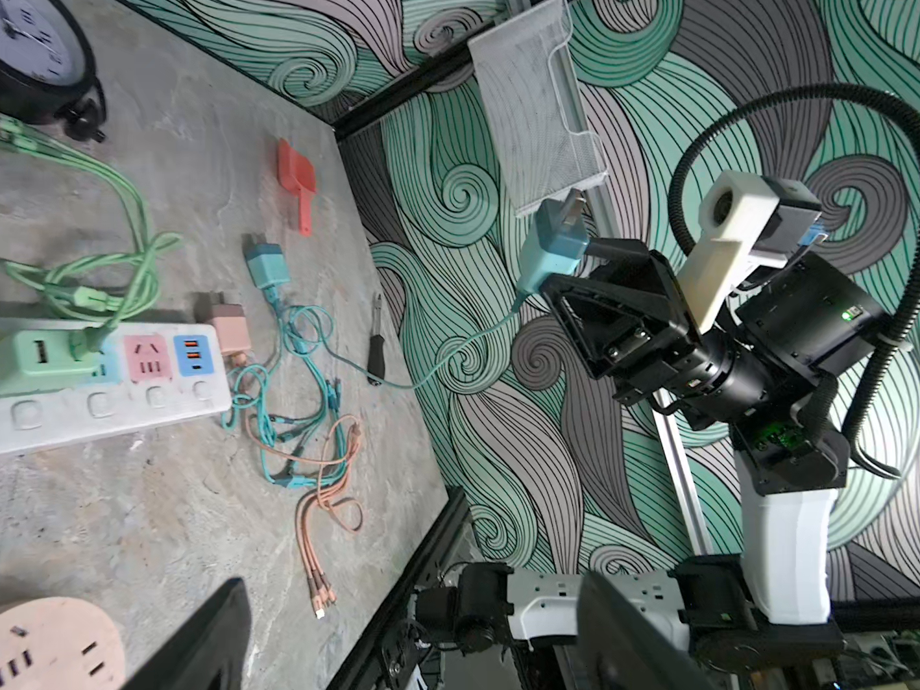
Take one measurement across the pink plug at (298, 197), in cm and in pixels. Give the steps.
True size ≈ 12.7 cm
Opposite edges: (294, 149), (302, 234)
Size in pixels = √((302 − 294)² + (234 − 149)²) = 85 px
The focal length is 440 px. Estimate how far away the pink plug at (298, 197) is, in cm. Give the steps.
Depth = focal length × true size / size in pixels = 440 × 12.7 / 85 = 65.7 cm
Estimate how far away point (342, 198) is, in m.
0.786
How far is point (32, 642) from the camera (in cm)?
24.0
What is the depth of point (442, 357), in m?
0.895
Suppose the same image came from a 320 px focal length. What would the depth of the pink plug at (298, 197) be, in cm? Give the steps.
Depth = focal length × true size / size in pixels = 320 × 12.7 / 85 = 47.8 cm
